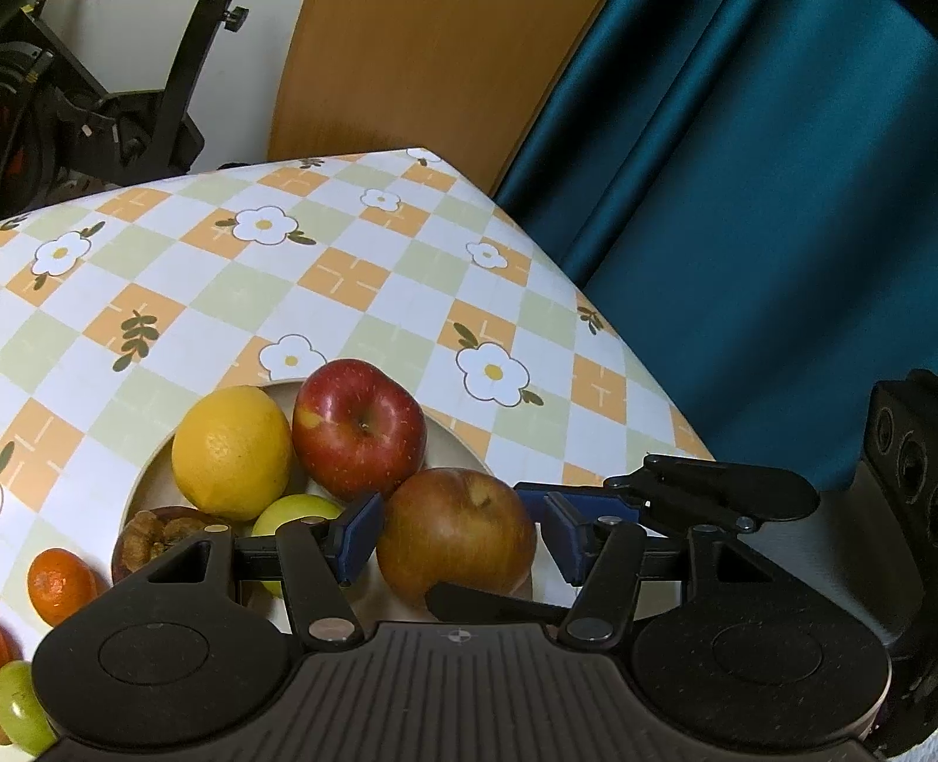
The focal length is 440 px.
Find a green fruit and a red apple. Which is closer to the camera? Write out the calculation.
Green fruit: pixel (288, 506), depth ≈ 15.8 cm
Red apple: pixel (359, 429), depth ≈ 17.9 cm
Depths: 15.8 < 17.9
Closer to the camera: green fruit
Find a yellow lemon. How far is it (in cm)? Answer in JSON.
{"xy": [233, 448], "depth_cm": 15.5}
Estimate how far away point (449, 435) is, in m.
0.23
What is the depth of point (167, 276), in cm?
24.5
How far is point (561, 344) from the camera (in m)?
0.36
